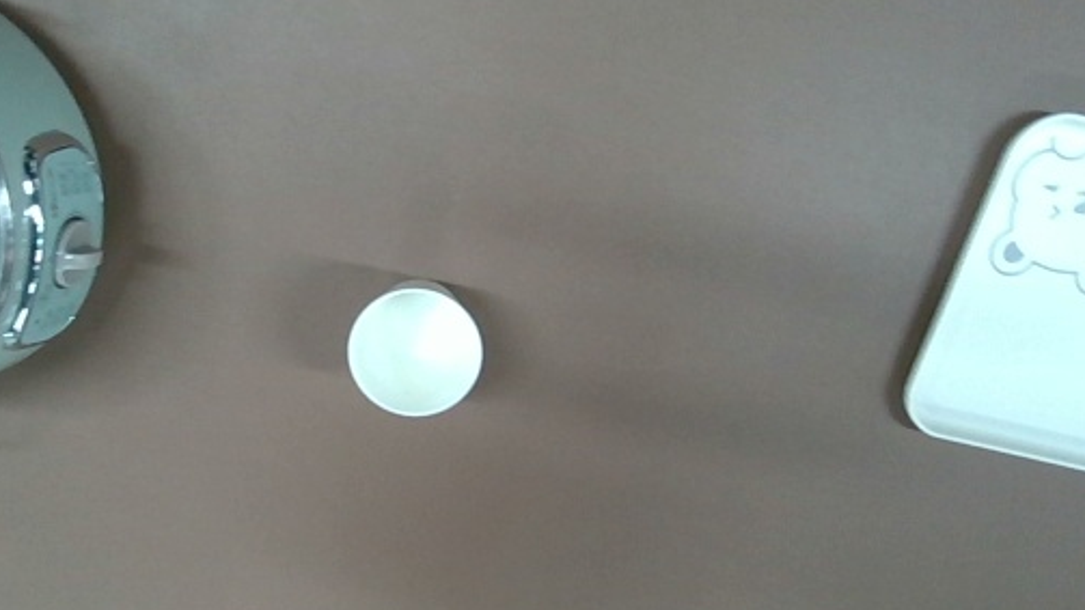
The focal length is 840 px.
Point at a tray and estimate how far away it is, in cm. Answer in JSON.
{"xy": [1029, 328], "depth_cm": 56.3}
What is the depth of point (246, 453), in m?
0.59
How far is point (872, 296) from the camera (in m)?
0.56
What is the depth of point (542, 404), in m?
0.58
